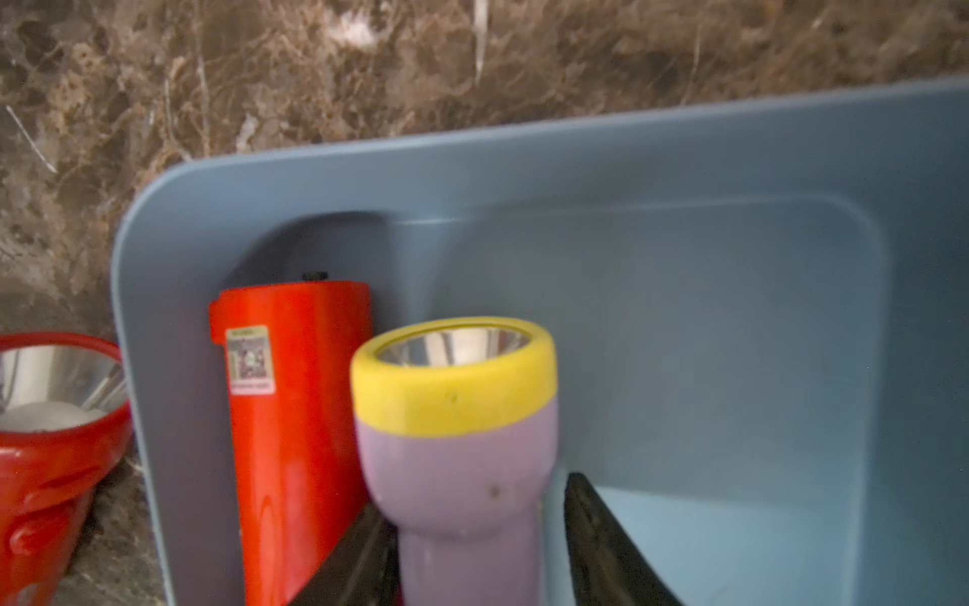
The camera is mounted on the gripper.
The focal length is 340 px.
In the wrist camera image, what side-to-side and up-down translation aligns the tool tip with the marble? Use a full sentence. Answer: You point straight at the marble after moving 116 mm to the left and 97 mm up.
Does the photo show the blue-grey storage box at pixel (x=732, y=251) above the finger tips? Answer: Yes.
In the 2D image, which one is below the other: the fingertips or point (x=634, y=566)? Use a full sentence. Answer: Point (x=634, y=566) appears below the fingertips in the 2D image.
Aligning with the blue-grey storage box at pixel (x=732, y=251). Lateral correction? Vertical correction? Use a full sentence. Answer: The end effector points straight at the blue-grey storage box after shifting 65 mm to the right and 59 mm up.
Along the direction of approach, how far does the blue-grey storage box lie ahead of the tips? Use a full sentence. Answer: Counting only the direction the gripper points, the blue-grey storage box is ahead of the jaw tips by 23 mm.
